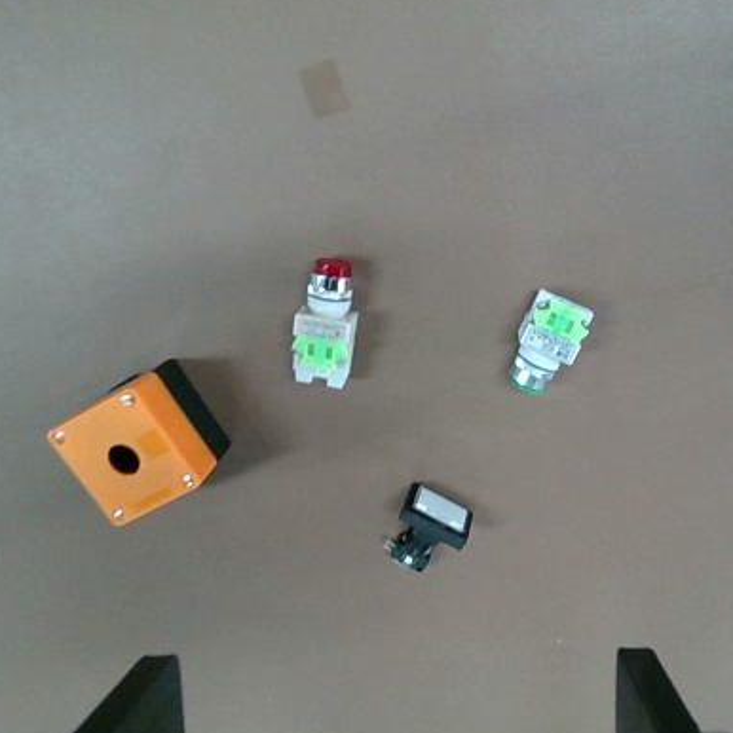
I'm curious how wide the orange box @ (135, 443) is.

9.3cm

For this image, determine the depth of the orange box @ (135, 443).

46.7cm

